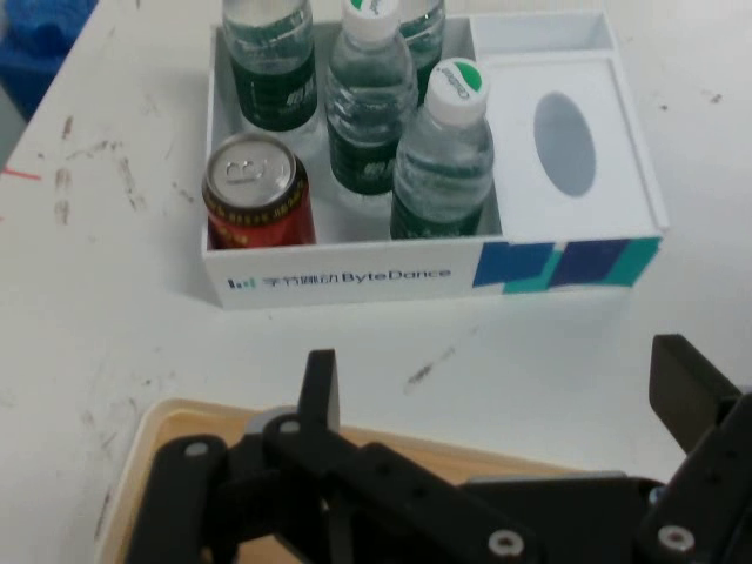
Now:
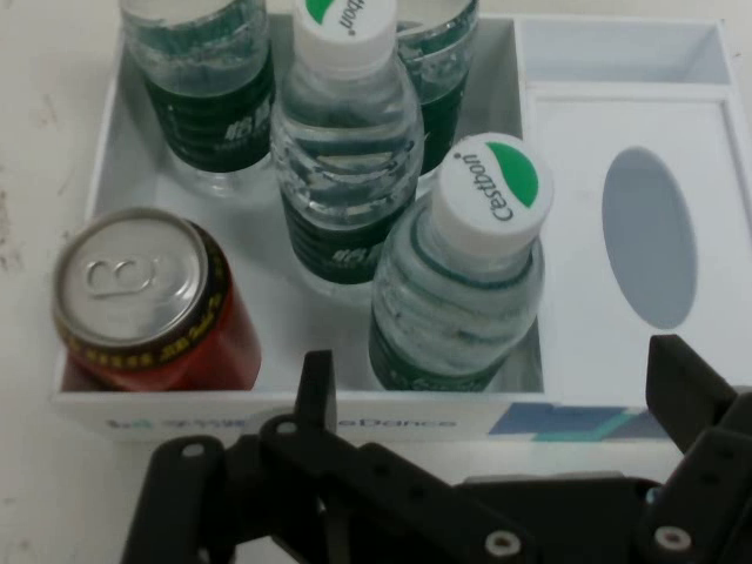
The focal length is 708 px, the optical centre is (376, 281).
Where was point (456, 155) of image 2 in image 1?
[437, 69]
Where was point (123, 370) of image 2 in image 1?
[250, 226]
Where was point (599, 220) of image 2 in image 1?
[532, 136]
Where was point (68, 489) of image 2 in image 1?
[197, 340]
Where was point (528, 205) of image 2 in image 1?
[476, 90]
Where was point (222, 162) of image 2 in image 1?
[283, 122]
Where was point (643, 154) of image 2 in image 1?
[558, 96]
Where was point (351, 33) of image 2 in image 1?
[376, 13]
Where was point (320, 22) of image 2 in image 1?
[358, 8]
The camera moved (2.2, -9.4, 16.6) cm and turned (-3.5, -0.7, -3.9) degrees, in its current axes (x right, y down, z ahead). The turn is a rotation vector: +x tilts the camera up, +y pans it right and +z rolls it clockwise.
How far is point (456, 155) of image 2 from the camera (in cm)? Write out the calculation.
Same point in image 1: (437, 69)
Lens distortion: small
Corrected for the turn = (437, 69) rotated by (3.5, 0.7, 3.9) degrees = (463, 26)
Parallax in y = 26 − 155 = -129 px
Pixels from centre = 26 − 281 = -255 px
Depth = (focal length × move down − pixels from centre × move ahead) ÷ parallax = (708 × (-9.4) − (-255) × 16.6) ÷ (-129) = (-6655.2 − (-4233)) ÷ (-129) = -2422.2 ÷ (-129) = 18.8 cm
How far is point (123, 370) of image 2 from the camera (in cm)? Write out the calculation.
Same point in image 1: (250, 226)
Lens distortion: small
Corrected for the turn = (250, 226) rotated by (3.5, 0.7, 3.9) degrees = (264, 174)
Parallax in y = 174 − 370 = -196 px
Pixels from centre = 174 − 281 = -107 px
Depth = (focal length × move down − pixels from centre × move ahead) ÷ parallax = (708 × (-9.4) − (-107) × 16.6) ÷ (-196) = (-6655.2 − (-1776.2)) ÷ (-196) = -4879 ÷ (-196) = 24.9 cm
